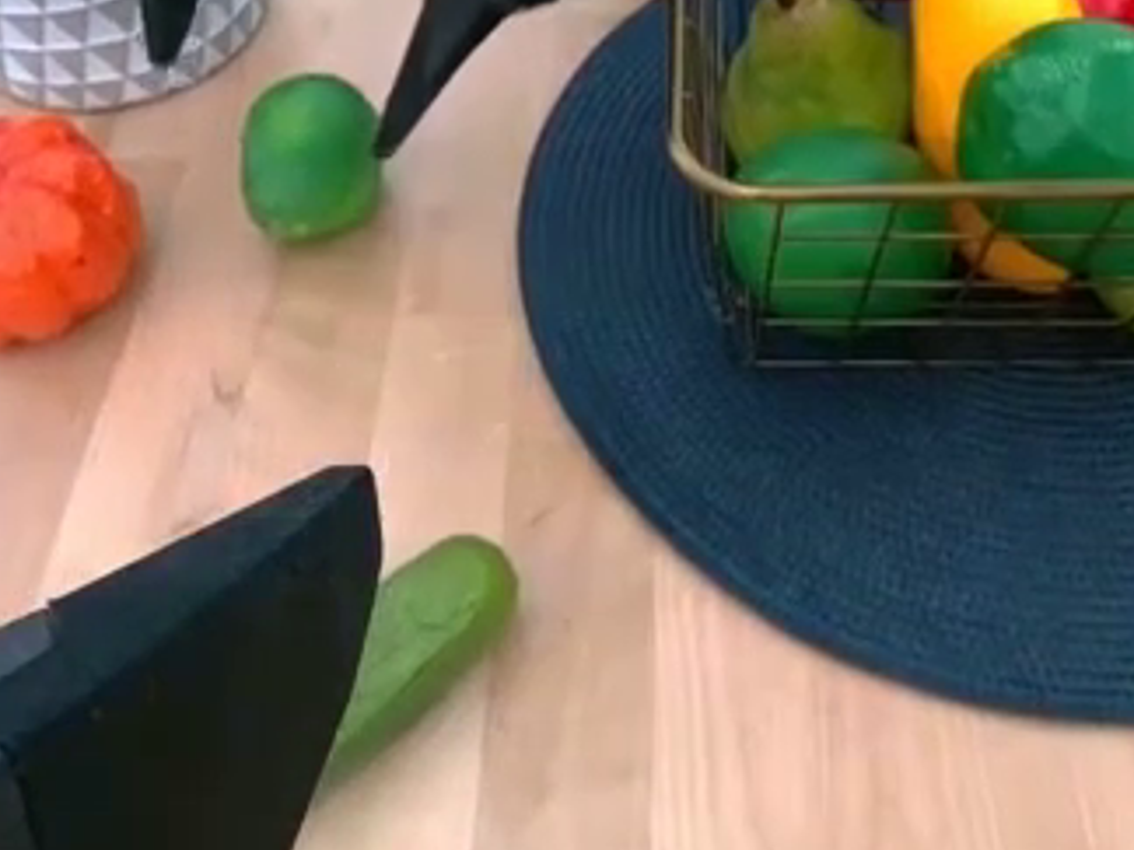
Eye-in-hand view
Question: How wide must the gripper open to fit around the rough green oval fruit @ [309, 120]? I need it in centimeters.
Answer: 4.5 cm

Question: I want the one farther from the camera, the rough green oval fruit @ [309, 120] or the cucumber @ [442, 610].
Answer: the rough green oval fruit

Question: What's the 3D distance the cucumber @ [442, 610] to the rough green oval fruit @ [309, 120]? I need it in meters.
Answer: 0.184 m

